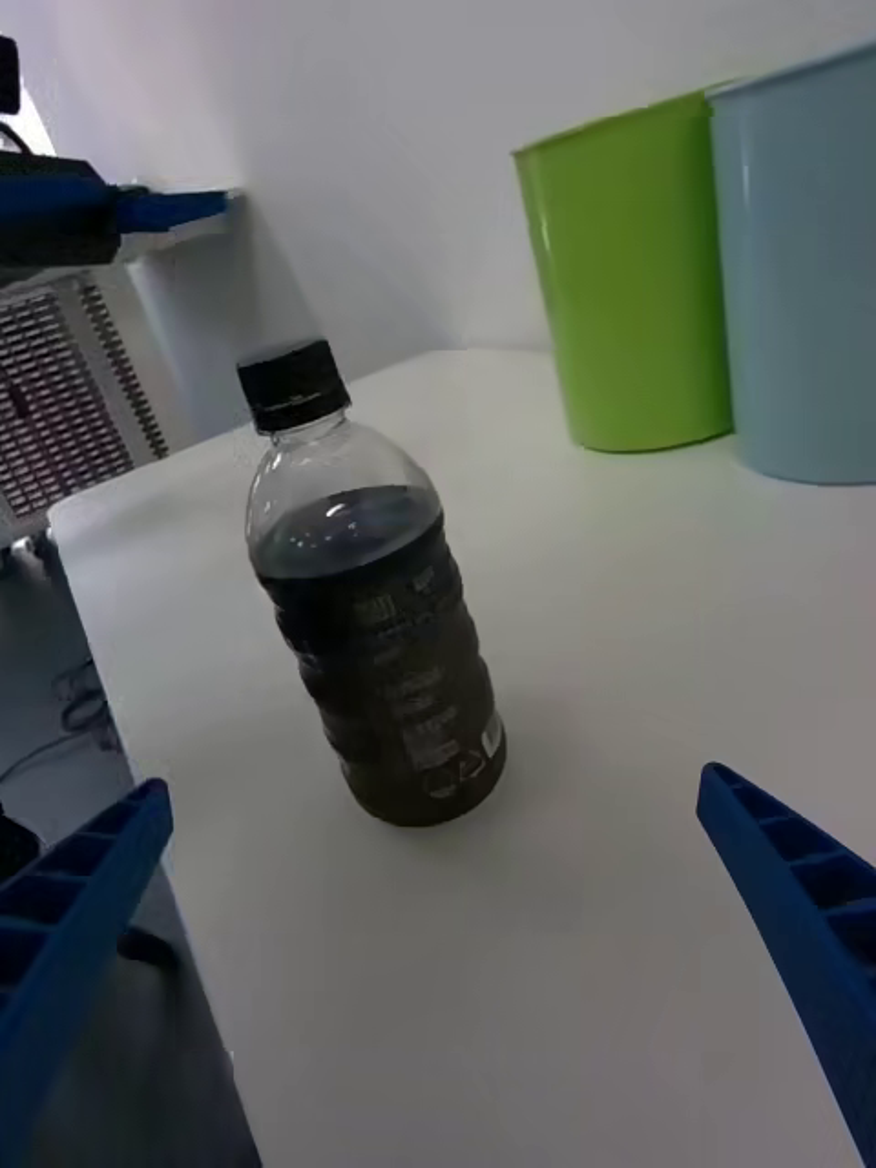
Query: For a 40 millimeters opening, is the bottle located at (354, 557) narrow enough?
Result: No.
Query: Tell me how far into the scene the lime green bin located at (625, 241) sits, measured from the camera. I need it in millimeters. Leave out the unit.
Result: 469
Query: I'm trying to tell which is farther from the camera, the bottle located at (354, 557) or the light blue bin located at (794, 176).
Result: light blue bin
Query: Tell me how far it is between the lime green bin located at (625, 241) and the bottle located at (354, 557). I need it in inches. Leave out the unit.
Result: 14
